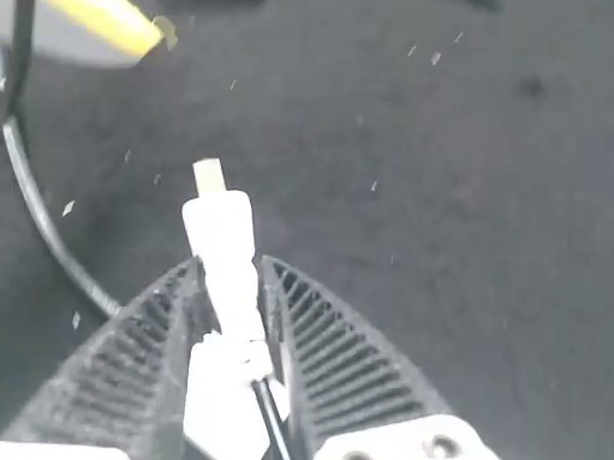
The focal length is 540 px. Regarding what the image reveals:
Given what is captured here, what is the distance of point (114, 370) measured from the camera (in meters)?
0.09

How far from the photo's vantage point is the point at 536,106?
0.29 metres

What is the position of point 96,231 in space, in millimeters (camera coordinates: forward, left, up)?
(201, 79, -1)

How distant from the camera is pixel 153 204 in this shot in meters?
0.21

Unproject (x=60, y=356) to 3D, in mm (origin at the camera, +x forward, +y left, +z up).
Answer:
(186, 85, -43)

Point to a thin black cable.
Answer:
(270,422)

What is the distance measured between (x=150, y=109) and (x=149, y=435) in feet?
0.54

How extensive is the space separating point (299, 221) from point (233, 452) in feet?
0.30

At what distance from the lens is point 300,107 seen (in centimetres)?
24.2

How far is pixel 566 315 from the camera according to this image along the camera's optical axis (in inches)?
10.16

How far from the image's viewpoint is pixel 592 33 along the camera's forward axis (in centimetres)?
31.4

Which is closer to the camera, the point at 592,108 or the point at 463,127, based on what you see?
the point at 463,127

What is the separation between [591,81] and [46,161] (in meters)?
0.28

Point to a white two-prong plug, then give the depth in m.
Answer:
[220, 236], 0.125 m

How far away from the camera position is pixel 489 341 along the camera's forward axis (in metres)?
0.24

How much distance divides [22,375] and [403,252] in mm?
154

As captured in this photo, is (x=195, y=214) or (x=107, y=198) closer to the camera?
(x=195, y=214)

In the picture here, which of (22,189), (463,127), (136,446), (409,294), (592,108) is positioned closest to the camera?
(136,446)

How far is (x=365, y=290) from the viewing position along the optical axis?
0.753ft
